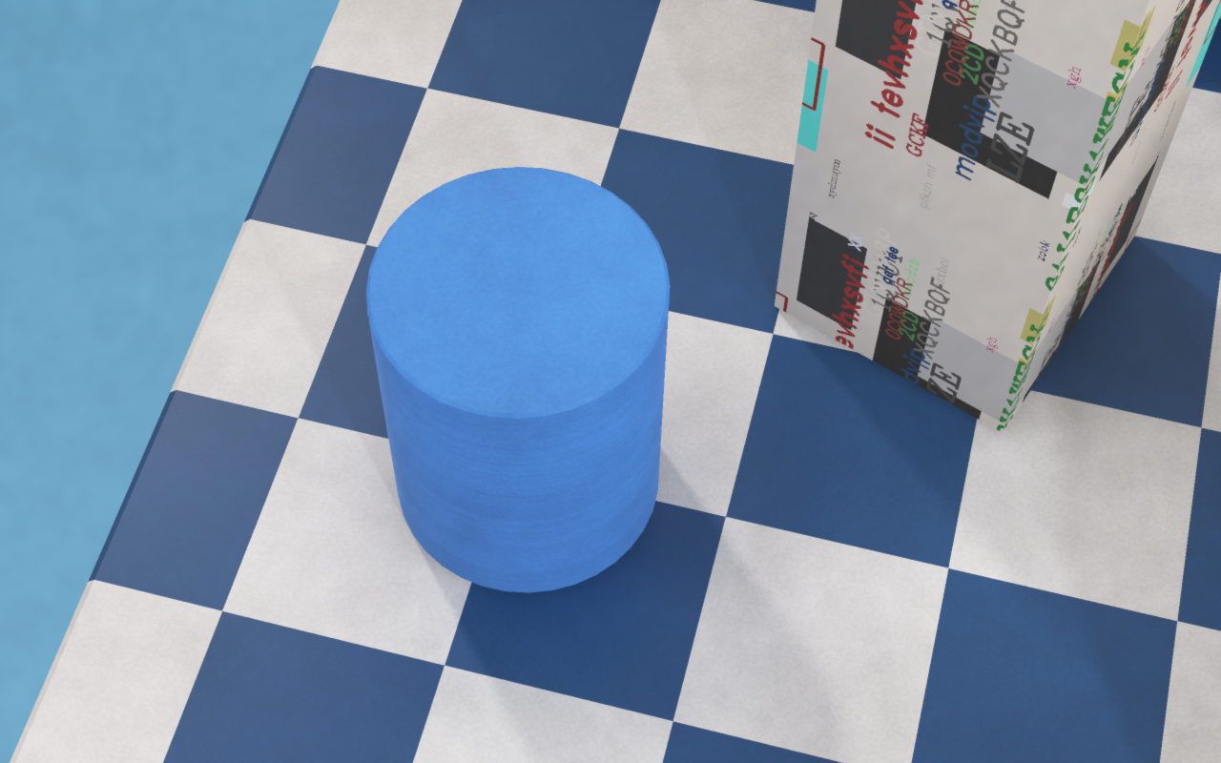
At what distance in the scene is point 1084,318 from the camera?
514mm

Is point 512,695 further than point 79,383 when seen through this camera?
No

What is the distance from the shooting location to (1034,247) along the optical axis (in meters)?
0.436

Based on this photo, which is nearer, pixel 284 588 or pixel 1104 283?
pixel 284 588

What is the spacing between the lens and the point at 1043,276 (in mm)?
441

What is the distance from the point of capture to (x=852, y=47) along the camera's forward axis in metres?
0.423

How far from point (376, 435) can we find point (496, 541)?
58 millimetres

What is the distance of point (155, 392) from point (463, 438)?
1.171m

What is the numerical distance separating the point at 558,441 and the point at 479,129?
0.152 metres

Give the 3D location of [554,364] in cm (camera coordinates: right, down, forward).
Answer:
(-1.1, -0.3, 41.1)

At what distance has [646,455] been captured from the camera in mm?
450

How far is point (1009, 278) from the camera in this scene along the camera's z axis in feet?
1.472

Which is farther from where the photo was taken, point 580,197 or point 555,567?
point 555,567

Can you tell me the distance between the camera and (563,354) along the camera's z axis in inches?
16.23

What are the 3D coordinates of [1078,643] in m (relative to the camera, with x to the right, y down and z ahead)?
(0.106, 0.059, 0.468)

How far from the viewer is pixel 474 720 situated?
45.7 centimetres

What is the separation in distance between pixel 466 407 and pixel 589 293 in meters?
0.036
